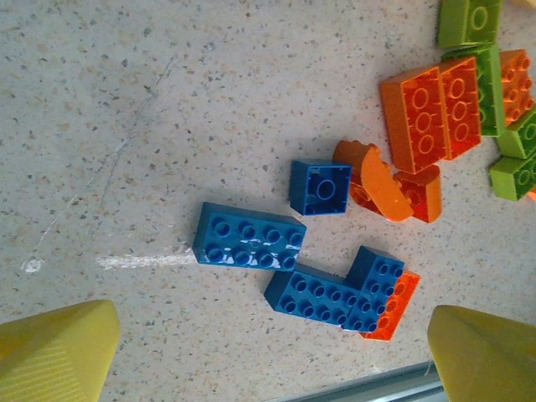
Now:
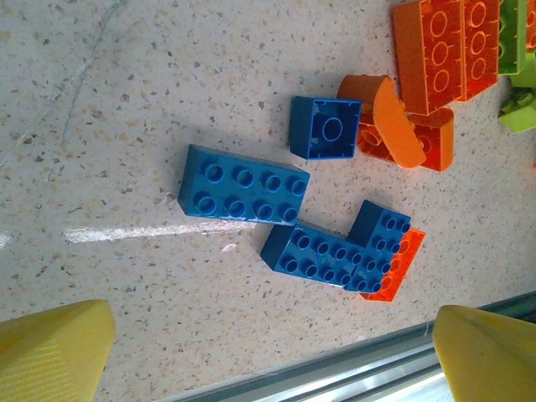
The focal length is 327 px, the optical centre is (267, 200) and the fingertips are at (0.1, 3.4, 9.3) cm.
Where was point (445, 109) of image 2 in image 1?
[432, 167]
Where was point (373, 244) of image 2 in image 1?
[368, 288]
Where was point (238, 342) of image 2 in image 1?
[243, 373]
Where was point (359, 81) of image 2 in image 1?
[350, 147]
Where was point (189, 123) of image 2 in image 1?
[203, 185]
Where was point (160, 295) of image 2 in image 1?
[174, 329]
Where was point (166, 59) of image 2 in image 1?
[186, 136]
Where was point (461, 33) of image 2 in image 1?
[442, 105]
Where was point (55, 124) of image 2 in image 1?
[97, 189]
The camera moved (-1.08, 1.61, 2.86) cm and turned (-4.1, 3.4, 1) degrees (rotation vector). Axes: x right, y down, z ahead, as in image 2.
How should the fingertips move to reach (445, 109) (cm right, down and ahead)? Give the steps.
Same point in image 1: (432, 167)
Lens distortion: small
Corrected for the turn = (432, 167) rotated by (4.1, -3.4, -1) degrees = (409, 142)
Parallax in x = 409 − 445 = -36 px
Pixels from centre = 409 − 267 = 142 px
Depth = (focal length × move right − pixels from centre × move ahead) ÷ parallax = (327 × (-1.08) − 142 × 2.86) ÷ (-36) = (-353.16 − 406.12) ÷ (-36) = -759.28 ÷ (-36) = 21.1 cm
Right of the camera ≈ 11.6 cm
Down from the camera ≈ -6.0 cm
Offset = (right, down, depth) − fingertips = (11.6, -6.0, 21.1) − (0.1, 3.4, 9.3) = (11.5, -9.4, 11.8) cm
Would the fingertips close on that exact spot? no
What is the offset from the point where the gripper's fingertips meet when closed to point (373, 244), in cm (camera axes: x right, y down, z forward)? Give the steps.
Same point in image 1: (368, 288)
Lens distortion: small
Corrected for the turn = (368, 288) rotated by (4.1, -3.4, -1) degrees = (347, 261)
Parallax in x = 347 − 373 = -26 px
Pixels from centre = 347 − 267 = 80 px
Depth = (focal length × move right − pixels from centre × move ahead) ÷ parallax = (327 × (-1.08) − 80 × 2.86) ÷ (-26) = (-353.16 − 228.8) ÷ (-26) = -581.96 ÷ (-26) = 22.4 cm
Right of the camera = (x − centre x) × depth ÷ focal length = (373 − 267) × 22.4 ÷ 327 = 7.3 cm
Down from the camera = (y − centre y) × depth ÷ focal length = (244 − 200) × 22.4 ÷ 327 = 3.0 cm
Offset = (right, down, depth) − fingertips = (7.3, 3.0, 22.4) − (0.1, 3.4, 9.3) = (7.2, -0.4, 13.1) cm
Would the fingertips close on that exact spot? no
